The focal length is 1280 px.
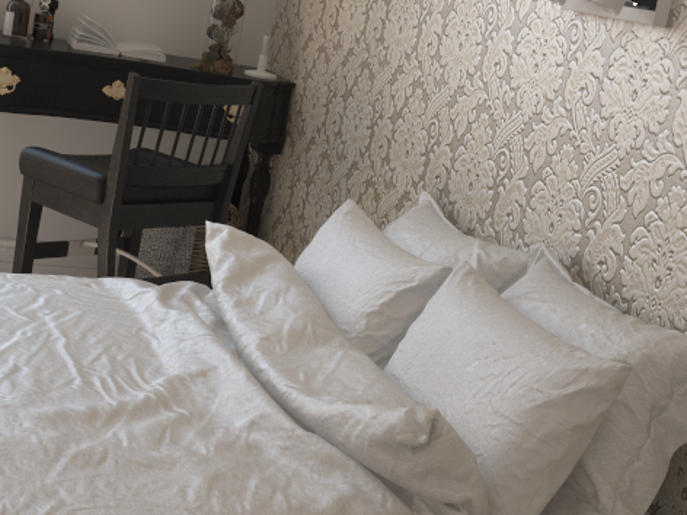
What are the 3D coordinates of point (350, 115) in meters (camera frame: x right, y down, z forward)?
(0.02, -0.39, 3.53)

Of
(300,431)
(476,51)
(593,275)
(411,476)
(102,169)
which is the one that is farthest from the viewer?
(102,169)

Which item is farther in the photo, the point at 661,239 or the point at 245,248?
the point at 245,248

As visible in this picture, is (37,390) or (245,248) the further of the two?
(245,248)

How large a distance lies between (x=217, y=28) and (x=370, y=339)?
1832mm

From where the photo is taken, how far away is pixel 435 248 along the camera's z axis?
2.57m

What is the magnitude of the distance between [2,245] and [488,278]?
2194mm

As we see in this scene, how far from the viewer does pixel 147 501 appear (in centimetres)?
170

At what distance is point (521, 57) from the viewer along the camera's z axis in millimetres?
2633

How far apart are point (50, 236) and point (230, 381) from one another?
2.29 m

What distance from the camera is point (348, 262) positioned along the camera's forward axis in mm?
2561

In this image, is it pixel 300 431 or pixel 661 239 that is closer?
pixel 300 431

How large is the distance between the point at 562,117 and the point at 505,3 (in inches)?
15.0

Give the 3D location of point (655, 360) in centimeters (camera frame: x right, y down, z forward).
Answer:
(47, 15, 193)

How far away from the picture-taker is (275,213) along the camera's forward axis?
4066 mm

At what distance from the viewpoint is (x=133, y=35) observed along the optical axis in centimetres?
414

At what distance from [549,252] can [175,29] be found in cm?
216

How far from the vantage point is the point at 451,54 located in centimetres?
295

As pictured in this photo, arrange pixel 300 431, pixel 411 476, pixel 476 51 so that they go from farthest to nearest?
pixel 476 51
pixel 300 431
pixel 411 476

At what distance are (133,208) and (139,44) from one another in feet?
2.98

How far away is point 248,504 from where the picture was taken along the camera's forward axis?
172 cm

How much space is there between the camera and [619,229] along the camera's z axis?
2253mm

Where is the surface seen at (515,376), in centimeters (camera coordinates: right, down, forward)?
(26, 17, 191)
